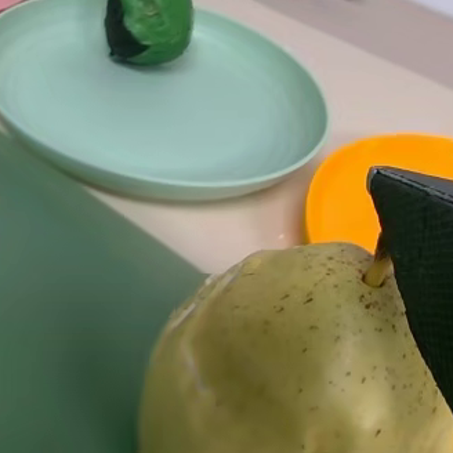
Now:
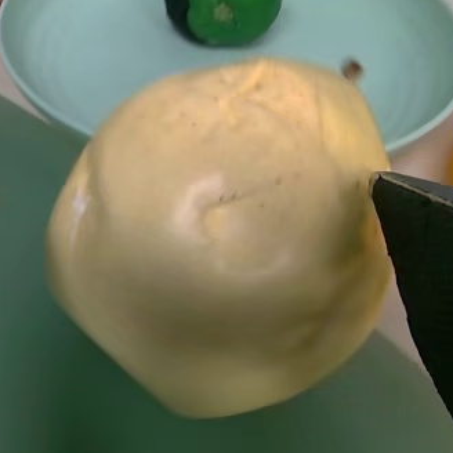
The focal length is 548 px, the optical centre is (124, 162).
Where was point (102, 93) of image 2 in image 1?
[53, 118]
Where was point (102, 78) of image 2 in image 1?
[54, 106]
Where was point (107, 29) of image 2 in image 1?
[60, 69]
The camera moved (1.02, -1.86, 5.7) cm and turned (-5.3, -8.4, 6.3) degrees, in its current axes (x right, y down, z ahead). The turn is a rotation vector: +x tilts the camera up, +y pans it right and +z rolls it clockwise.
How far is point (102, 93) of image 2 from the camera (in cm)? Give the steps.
Same point in image 1: (53, 118)
Lens distortion: small
With the camera's turn undone = (53, 118) rotated by (5.3, 8.4, -6.3) degrees = (126, 71)
Disparity in x = 126 - 102 = 24 px
Pixels from centre = 126 - 124 = 2 px
Depth = (focal length * move right - pixels from centre * move ahead) / disparity = (548 * 1.02 - 2 * 5.7) / 24 = (558.96 - 11.4) / 24 = 547.56 / 24 = 22.8 cm
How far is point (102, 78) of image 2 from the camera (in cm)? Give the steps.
Same point in image 1: (54, 106)
Lens distortion: small
With the camera's turn undone = (54, 106) rotated by (5.3, 8.4, -6.3) degrees = (126, 59)
Disparity in x = 126 - 102 = 24 px
Pixels from centre = 126 - 124 = 2 px
Depth = (focal length * move right - pixels from centre * move ahead) / disparity = (548 * 1.02 - 2 * 5.7) / 24 = (558.96 - 11.4) / 24 = 547.56 / 24 = 22.8 cm
